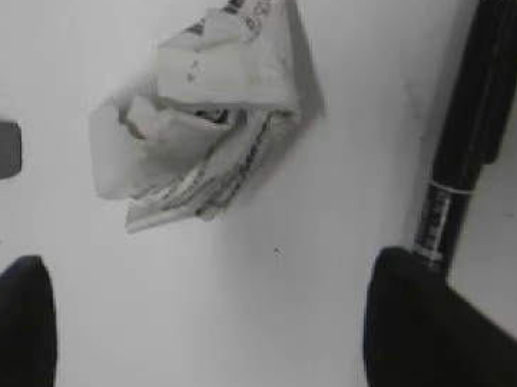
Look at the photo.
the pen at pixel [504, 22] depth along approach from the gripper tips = 2.3 inches
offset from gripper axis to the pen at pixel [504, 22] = Right 2.7 inches and up 1.4 inches
